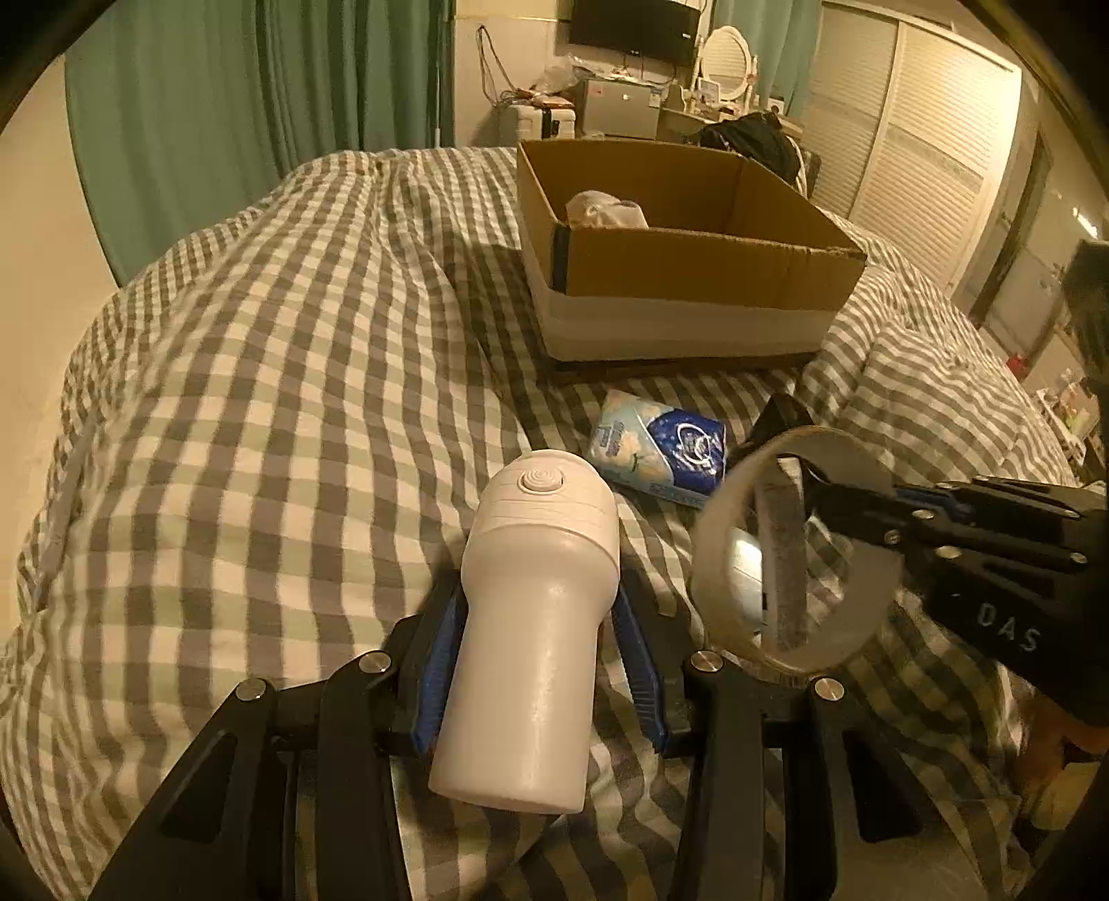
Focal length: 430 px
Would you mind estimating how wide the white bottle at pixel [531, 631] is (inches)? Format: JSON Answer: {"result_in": 1.2}
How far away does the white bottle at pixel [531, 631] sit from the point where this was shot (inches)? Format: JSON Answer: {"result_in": 3.3}
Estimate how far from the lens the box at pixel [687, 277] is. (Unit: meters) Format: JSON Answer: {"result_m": 0.202}
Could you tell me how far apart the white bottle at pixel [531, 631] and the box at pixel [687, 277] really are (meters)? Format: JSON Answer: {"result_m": 0.198}
